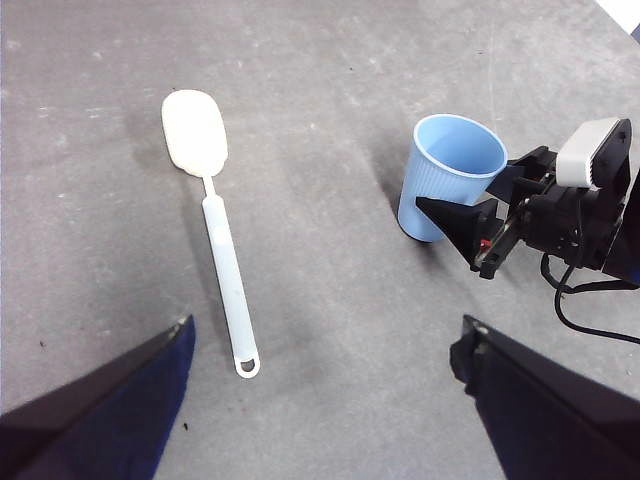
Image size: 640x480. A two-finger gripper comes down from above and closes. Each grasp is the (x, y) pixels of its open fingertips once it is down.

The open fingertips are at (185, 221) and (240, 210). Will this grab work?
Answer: Yes

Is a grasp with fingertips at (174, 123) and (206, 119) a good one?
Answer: No

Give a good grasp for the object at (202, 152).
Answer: [[191, 198], [225, 194]]

